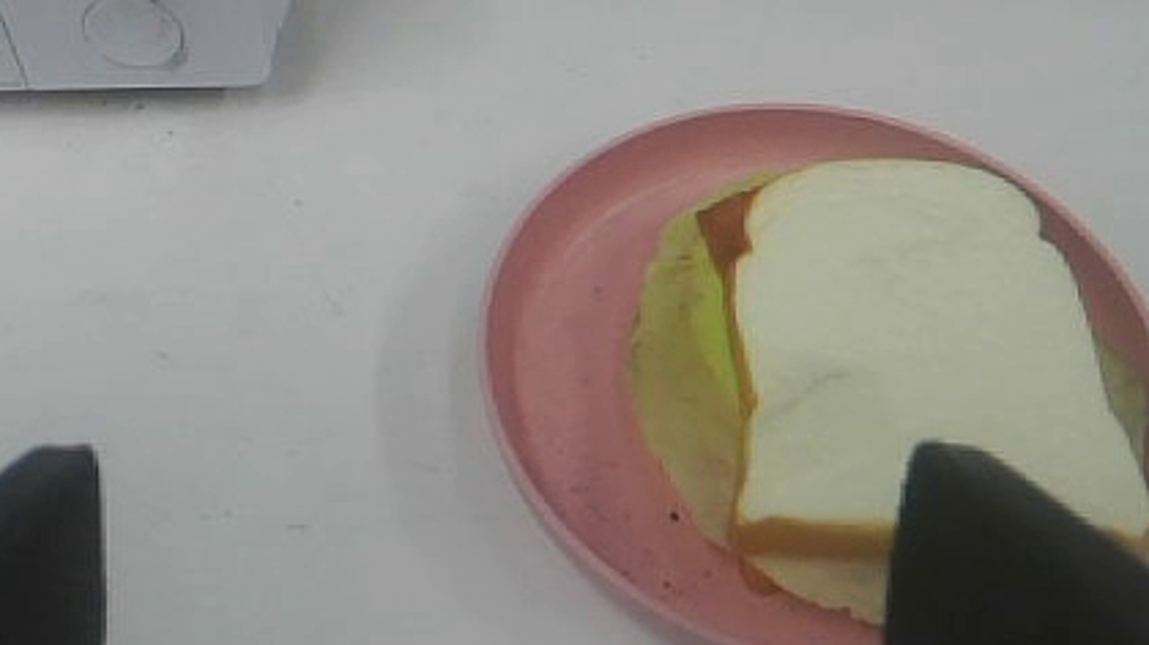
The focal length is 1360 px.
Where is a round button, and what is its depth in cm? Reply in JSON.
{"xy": [127, 28], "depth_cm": 50.3}
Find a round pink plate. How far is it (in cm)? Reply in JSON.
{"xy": [570, 269], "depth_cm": 47.0}
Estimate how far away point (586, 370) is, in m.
0.450
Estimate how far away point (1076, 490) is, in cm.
36.2
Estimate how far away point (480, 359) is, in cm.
42.0
